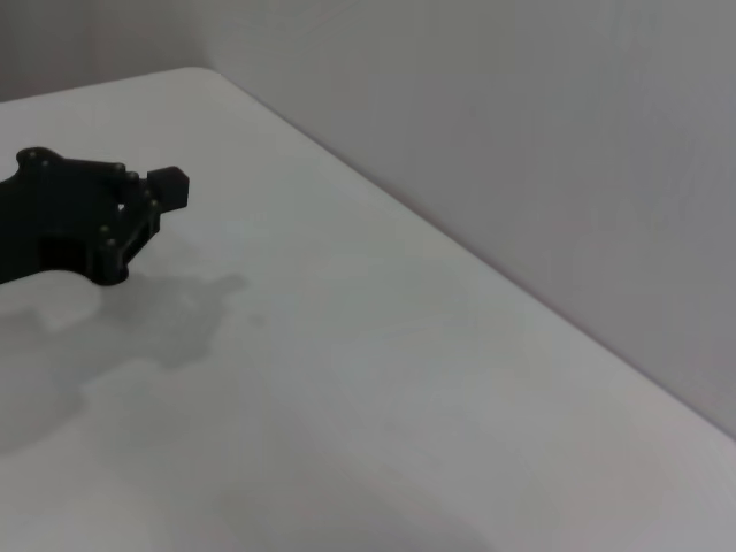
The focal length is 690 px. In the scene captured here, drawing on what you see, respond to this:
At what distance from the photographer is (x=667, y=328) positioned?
1.366ft

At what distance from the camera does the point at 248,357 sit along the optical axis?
40.2 centimetres

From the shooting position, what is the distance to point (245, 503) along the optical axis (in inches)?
13.12

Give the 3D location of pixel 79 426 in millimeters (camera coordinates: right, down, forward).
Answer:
(-148, 74, 352)

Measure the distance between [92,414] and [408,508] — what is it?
16.7 cm

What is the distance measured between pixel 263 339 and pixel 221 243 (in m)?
0.094

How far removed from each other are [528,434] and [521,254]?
13.5cm

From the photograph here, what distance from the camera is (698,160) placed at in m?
0.373

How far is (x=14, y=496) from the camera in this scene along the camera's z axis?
0.319m

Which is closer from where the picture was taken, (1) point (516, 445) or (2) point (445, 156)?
(1) point (516, 445)

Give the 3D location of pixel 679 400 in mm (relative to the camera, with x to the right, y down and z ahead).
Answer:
(185, 75, 430)

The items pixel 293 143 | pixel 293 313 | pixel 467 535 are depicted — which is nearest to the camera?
pixel 467 535

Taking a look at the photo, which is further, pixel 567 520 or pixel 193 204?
pixel 193 204

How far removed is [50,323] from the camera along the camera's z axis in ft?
1.304

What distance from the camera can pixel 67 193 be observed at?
320 mm

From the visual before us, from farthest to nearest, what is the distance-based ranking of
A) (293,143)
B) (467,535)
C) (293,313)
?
1. (293,143)
2. (293,313)
3. (467,535)

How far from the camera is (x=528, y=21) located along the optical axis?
411 mm

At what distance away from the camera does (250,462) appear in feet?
1.147

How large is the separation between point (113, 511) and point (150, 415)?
0.055 metres

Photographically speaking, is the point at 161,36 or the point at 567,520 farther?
the point at 161,36

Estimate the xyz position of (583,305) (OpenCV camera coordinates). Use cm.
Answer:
(13.5, 1.8, 45.4)

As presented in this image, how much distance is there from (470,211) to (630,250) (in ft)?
0.396

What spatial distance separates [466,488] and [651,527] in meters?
0.097
